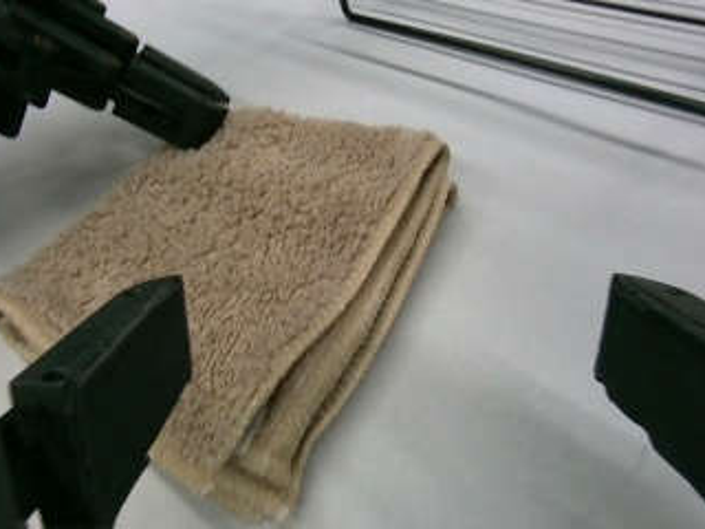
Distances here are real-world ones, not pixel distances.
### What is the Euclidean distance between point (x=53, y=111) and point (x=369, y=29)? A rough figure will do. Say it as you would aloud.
Eighteen centimetres.

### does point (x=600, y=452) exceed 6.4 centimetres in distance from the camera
Yes.

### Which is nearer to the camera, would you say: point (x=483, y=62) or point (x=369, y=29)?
Point (x=483, y=62).

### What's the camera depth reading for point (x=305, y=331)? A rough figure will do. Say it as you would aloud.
Thirteen centimetres.

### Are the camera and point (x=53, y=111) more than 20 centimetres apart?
Yes.

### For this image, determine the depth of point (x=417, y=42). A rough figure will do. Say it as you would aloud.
Twenty-four centimetres.

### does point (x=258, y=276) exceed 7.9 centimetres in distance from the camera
Yes.

